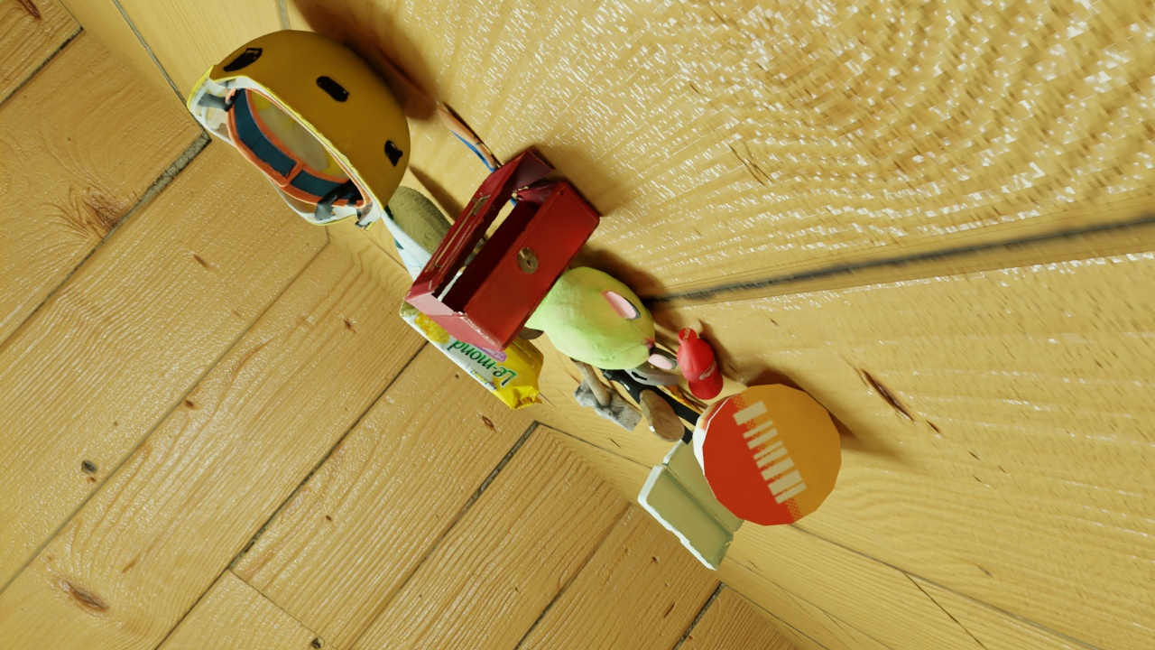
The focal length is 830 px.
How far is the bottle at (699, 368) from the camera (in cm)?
82.4
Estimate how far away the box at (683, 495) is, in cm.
123.5
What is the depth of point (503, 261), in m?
0.699
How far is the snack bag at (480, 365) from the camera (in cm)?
123.7
